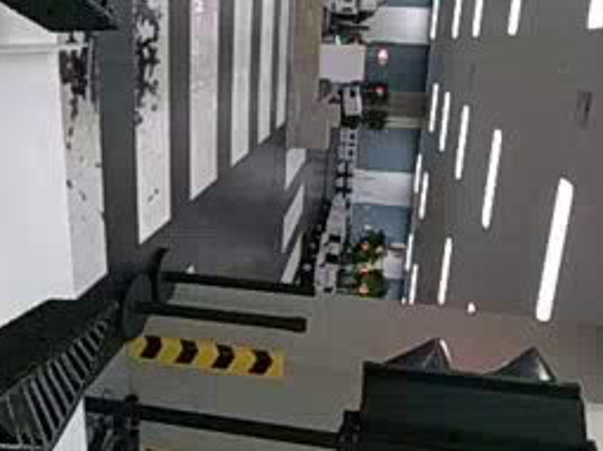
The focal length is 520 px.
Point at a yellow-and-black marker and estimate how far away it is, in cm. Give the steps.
Position in the image: (204, 355)
Edge pixels: (131, 345), (281, 366)
Size in the image = sqrt((281 - 131)^2 + (366 - 345)^2) = 151 px
Physical size ≈ 77.1 cm
Distance from the camera = focal length * physical size / size in the image = 520 * 77.1 / 151 = 265.5 cm
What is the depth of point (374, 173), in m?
14.69
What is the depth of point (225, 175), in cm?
411.9
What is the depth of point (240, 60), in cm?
422.5
